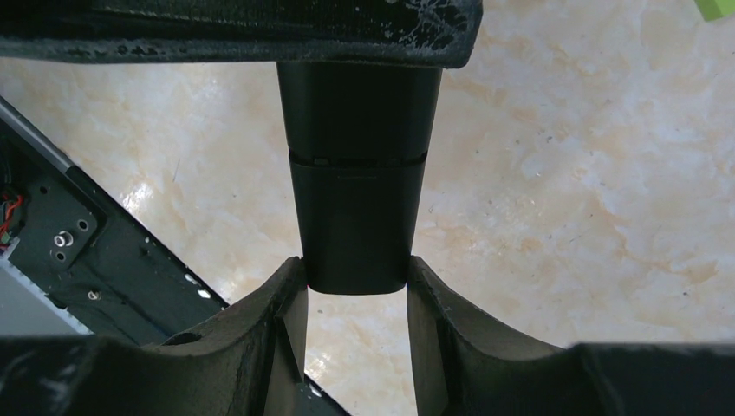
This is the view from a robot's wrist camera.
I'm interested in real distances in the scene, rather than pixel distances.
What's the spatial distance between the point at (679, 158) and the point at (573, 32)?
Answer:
10.3 cm
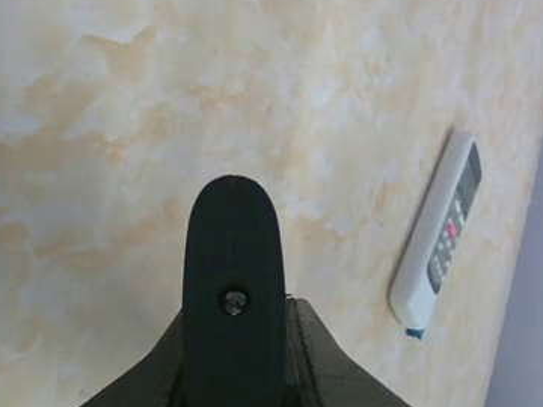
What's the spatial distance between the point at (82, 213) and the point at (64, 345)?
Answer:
4.0 cm
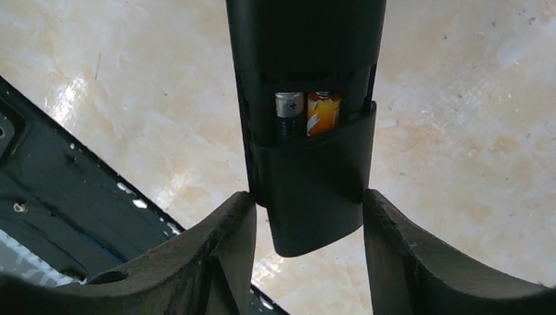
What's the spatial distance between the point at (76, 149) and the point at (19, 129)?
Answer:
4.2 cm
